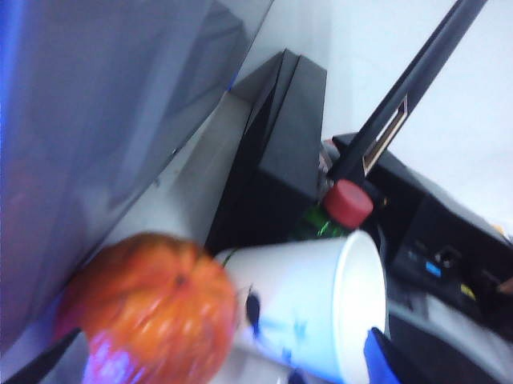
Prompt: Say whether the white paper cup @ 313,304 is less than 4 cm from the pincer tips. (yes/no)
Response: No

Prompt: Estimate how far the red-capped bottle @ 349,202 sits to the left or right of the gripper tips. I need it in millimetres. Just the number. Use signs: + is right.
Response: 60

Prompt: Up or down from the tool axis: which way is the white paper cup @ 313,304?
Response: down

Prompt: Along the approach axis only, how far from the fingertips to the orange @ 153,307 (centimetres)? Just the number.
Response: 3.0

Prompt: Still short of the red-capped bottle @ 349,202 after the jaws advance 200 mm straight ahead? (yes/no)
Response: No

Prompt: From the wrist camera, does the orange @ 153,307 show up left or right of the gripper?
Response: left

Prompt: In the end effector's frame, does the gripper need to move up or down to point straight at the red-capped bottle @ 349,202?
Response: down

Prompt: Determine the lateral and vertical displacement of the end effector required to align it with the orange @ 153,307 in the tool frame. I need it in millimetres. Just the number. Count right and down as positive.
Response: (-32, 26)

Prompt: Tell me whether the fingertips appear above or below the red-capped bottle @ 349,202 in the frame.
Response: Below

